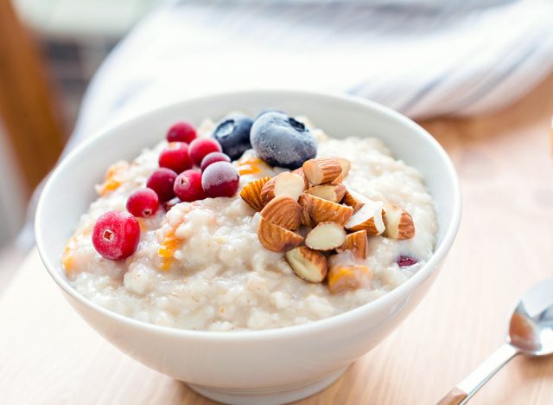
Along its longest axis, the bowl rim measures 11.4 centimetres.
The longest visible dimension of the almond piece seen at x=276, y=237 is 1.2 centimetres.
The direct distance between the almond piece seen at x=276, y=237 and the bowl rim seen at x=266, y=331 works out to 3.3 centimetres.
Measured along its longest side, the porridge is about 10.7 centimetres.
